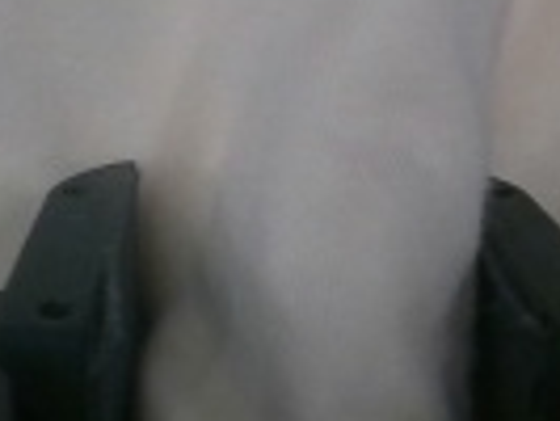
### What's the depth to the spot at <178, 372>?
Approximately 95 millimetres.

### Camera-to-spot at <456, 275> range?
Approximately 90 millimetres.

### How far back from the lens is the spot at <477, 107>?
Approximately 101 millimetres.

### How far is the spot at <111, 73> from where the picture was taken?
Approximately 105 millimetres.

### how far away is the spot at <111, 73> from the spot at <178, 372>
Approximately 35 millimetres.

